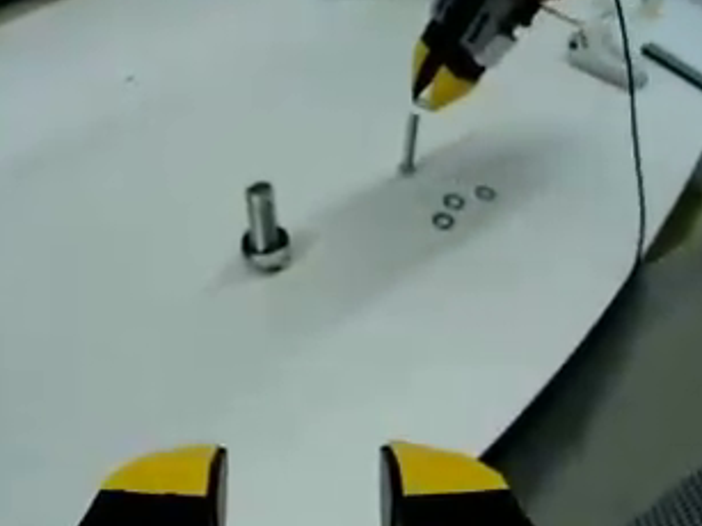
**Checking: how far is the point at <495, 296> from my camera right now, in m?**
The camera is 0.355 meters from the point at <495, 296>.

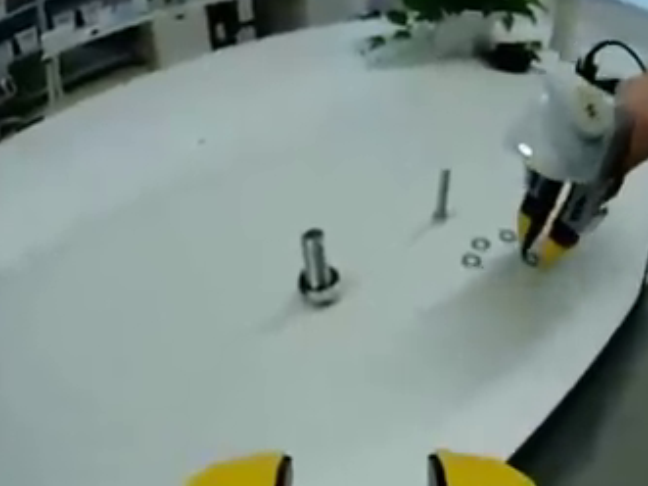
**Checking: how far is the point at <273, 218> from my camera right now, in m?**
The camera is 0.460 meters from the point at <273, 218>.

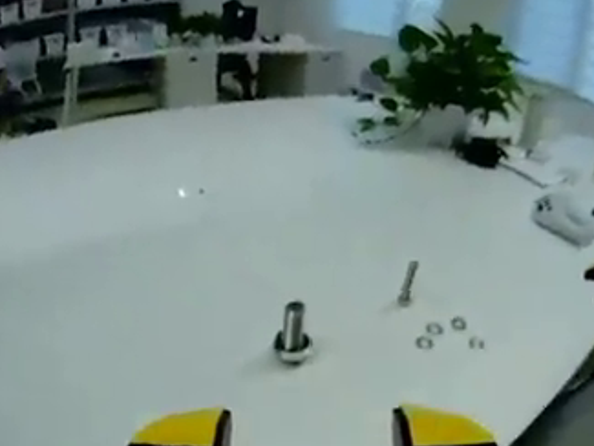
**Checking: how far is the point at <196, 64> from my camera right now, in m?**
The camera is 2.772 meters from the point at <196, 64>.

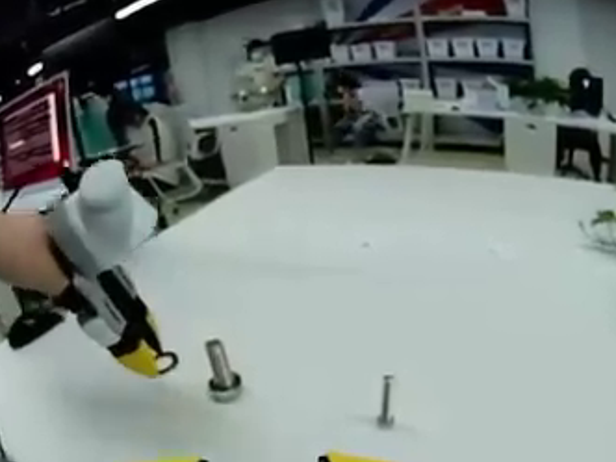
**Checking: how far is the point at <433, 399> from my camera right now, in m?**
The camera is 0.347 meters from the point at <433, 399>.

